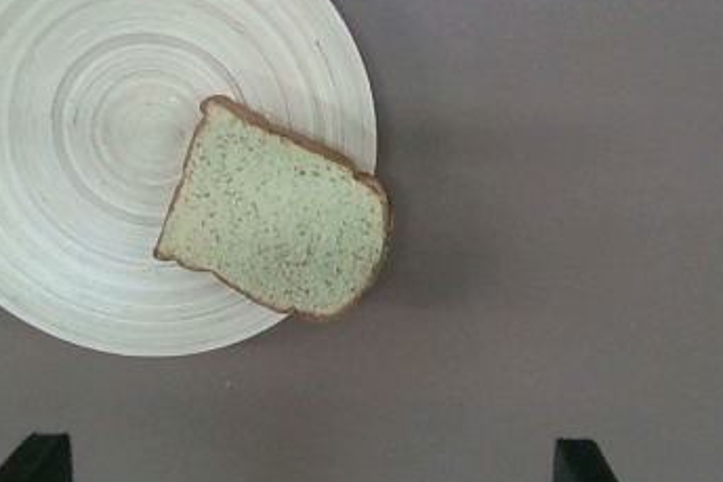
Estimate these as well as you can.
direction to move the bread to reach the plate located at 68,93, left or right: left
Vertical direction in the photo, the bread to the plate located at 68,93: up.
